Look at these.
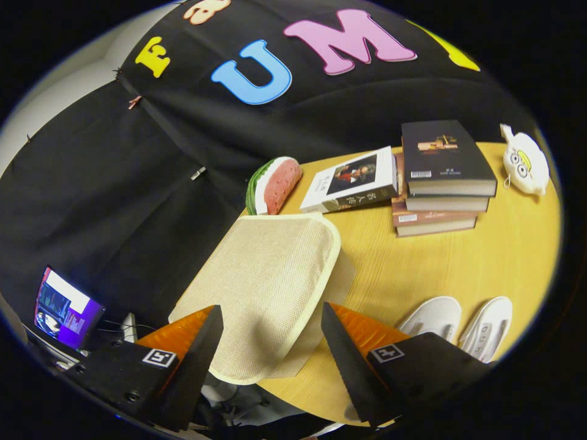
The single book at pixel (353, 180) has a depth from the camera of 44.7cm.
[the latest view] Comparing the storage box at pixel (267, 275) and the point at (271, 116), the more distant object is the point at (271, 116).
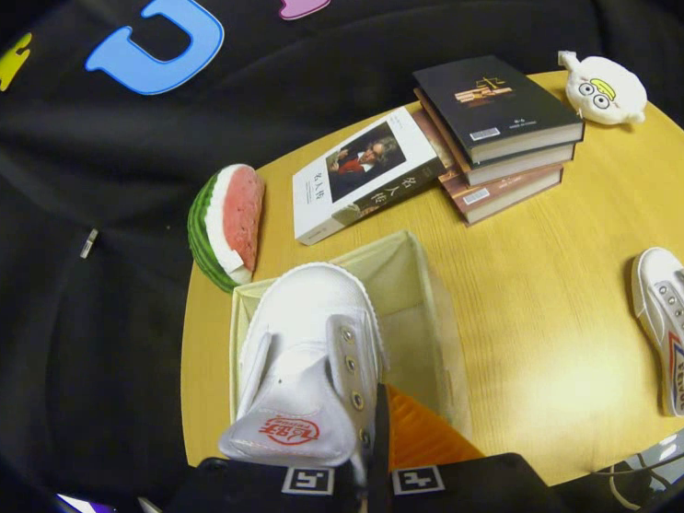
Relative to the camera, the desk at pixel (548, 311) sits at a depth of 28.2cm.
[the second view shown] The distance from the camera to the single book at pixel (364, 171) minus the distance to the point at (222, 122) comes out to -20.7cm.
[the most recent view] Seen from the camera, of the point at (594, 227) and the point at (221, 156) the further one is the point at (221, 156).
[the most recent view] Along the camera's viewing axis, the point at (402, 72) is 56.8cm out.
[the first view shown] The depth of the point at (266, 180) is 60.1cm.
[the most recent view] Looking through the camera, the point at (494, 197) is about 34.4cm away.
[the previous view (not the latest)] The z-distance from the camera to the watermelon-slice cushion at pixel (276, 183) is 61.0cm.
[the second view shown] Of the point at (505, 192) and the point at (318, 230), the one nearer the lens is the point at (505, 192).
